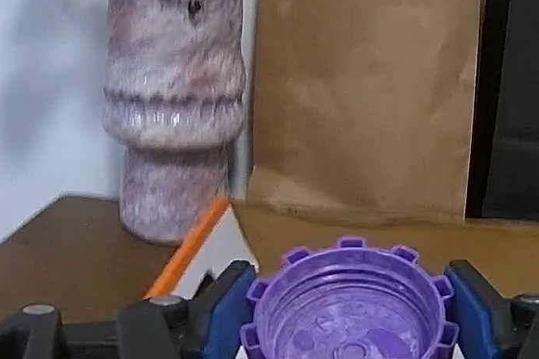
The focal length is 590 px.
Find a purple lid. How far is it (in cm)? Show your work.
Position in the image: (348, 333)
Endpoints: (253, 317), (452, 353)
Size in pixels = √((452 − 253)² + (353 − 317)²) = 202 px
Real size ≈ 4.4 cm
Distance from the camera = focal length × real size / size in pixels = 590 × 4.4 / 202 = 12.9 cm
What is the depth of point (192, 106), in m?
0.475
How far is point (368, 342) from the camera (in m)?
0.129
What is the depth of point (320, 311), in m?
0.135
